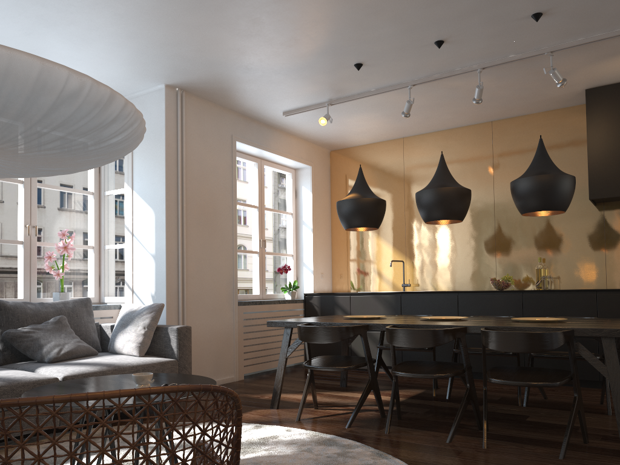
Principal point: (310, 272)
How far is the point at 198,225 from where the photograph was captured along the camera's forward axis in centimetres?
511

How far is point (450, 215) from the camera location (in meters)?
3.88

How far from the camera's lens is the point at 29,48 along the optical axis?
4.08 meters

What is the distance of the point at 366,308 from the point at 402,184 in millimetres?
1669

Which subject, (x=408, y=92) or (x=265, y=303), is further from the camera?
(x=265, y=303)

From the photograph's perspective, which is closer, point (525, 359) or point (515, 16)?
point (515, 16)

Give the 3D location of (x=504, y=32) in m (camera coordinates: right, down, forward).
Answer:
(1.43, -1.77, 3.95)

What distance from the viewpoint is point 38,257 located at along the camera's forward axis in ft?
159

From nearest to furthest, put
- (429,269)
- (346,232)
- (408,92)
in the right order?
(408,92) → (429,269) → (346,232)

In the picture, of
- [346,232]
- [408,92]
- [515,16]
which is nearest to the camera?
[515,16]

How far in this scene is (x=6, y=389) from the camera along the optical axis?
3.03 meters

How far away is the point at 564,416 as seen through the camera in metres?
3.75

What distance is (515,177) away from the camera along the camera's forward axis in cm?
586

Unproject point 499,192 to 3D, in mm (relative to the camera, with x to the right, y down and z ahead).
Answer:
(2109, -888, 5950)

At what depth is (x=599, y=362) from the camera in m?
2.99

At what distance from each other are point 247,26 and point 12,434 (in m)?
3.04

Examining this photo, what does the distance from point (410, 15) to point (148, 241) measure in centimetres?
289

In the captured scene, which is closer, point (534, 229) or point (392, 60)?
point (392, 60)

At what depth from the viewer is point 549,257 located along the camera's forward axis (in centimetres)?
565

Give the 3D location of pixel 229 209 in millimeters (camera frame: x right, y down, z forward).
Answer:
(-828, -645, 5483)

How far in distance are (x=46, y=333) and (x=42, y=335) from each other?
5cm

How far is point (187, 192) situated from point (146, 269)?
81 centimetres

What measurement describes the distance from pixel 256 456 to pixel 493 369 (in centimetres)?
154
